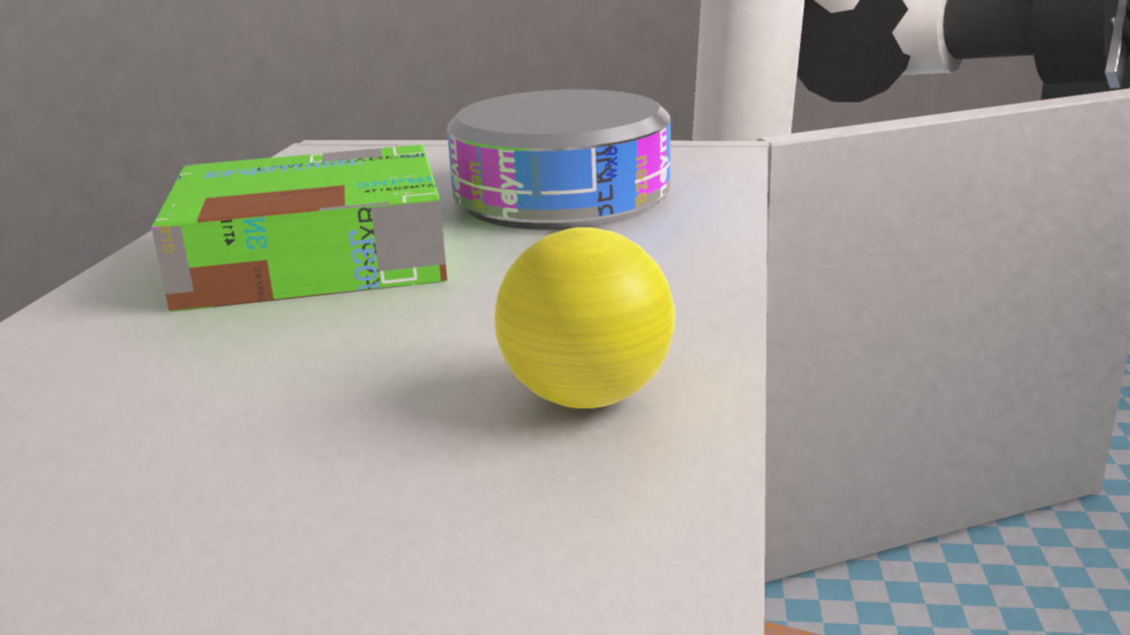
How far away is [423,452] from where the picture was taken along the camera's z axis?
237 millimetres

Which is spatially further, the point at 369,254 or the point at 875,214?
the point at 875,214

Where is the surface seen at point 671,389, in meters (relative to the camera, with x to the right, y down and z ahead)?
(0.026, 0.018, 0.260)

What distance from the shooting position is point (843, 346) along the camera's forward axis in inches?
20.94

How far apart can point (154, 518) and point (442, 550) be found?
0.06 meters

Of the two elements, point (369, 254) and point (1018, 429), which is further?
point (1018, 429)

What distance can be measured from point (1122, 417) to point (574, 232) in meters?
0.63

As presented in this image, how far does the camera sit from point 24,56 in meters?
2.33

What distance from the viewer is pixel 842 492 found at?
56.9 centimetres

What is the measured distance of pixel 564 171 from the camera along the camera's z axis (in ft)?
1.19

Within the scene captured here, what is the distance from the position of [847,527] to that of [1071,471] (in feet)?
0.51

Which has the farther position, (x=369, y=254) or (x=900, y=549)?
(x=900, y=549)

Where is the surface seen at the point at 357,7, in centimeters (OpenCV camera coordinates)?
(-49.8, -74.6, 251.8)

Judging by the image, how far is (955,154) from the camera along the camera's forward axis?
0.51 meters

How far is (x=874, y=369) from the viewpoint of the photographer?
544mm

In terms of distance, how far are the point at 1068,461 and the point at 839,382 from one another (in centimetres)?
18.5

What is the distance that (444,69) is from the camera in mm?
2640
